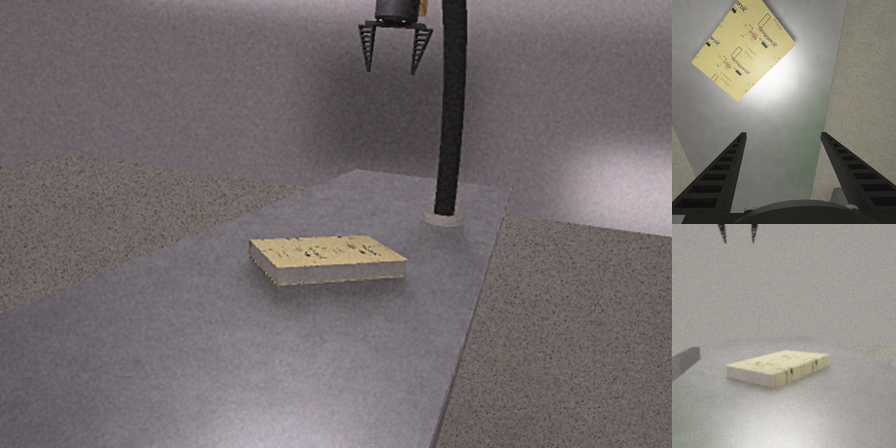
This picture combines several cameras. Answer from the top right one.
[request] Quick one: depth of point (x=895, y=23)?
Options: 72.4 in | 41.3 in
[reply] 41.3 in
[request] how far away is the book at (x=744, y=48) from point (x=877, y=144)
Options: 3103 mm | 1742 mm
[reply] 1742 mm
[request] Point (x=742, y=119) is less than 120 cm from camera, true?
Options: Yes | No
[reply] Yes
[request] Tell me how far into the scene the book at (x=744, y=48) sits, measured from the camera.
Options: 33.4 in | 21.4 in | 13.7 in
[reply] 13.7 in
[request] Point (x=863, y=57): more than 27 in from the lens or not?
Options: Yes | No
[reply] Yes
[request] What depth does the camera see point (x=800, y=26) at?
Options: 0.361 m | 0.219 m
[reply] 0.361 m
